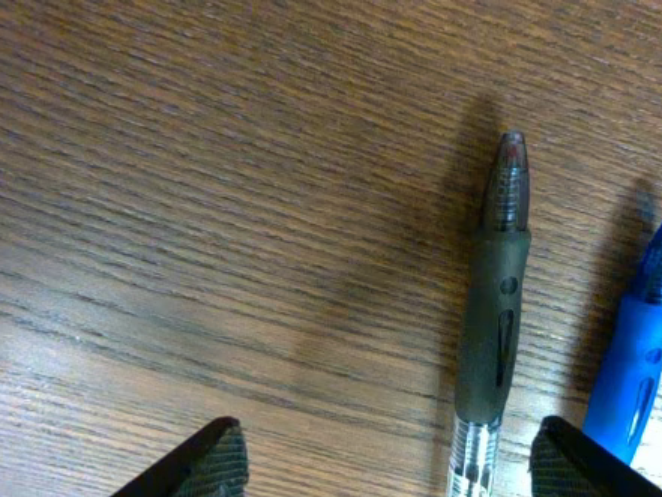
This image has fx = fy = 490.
**Question:** Give the lateral move that would center the gripper on the blue pen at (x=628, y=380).
**Answer:** 4.8 cm right

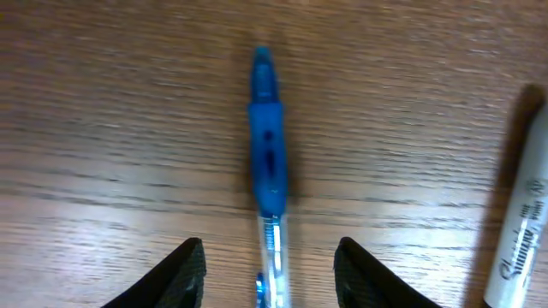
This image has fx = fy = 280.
**Question:** Give the lateral move that would center the gripper on the blue pen.
**Answer:** 0.1 cm left

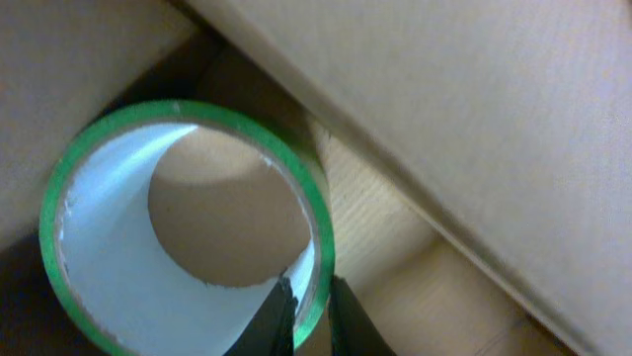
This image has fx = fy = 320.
**Question:** Give the lateral move that would center the gripper on the green tape roll.
**Answer:** 6.3 cm left

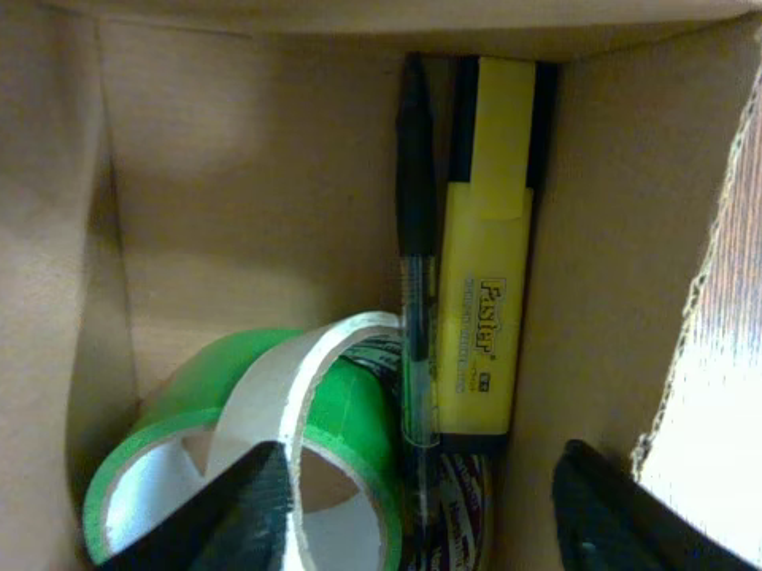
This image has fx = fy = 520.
**Question:** Give the lateral move that would center the gripper on the yellow highlighter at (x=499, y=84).
**Answer:** 1.8 cm right

